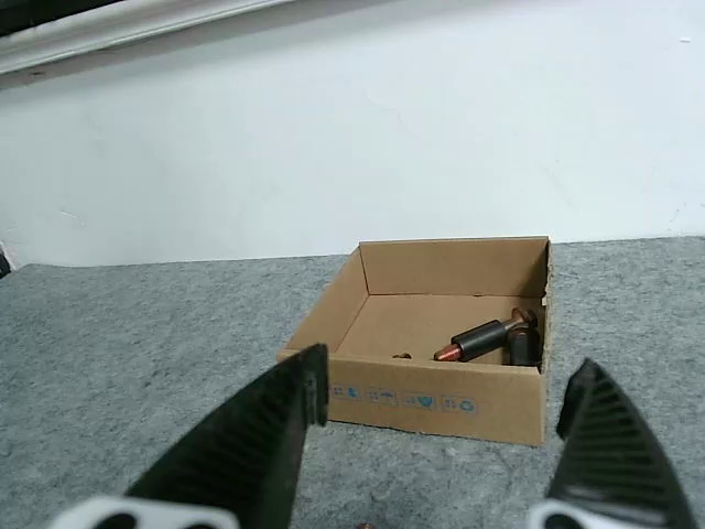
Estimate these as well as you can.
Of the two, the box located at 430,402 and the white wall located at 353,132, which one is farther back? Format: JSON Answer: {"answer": "white wall"}
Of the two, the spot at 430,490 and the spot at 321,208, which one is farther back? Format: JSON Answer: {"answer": "spot at 321,208"}
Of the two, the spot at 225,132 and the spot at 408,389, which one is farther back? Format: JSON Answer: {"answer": "spot at 225,132"}
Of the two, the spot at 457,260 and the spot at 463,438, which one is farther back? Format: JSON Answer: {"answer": "spot at 457,260"}
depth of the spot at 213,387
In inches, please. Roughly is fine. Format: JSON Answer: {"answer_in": 14}
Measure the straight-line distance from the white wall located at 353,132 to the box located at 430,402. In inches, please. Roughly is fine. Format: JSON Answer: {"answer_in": 11}
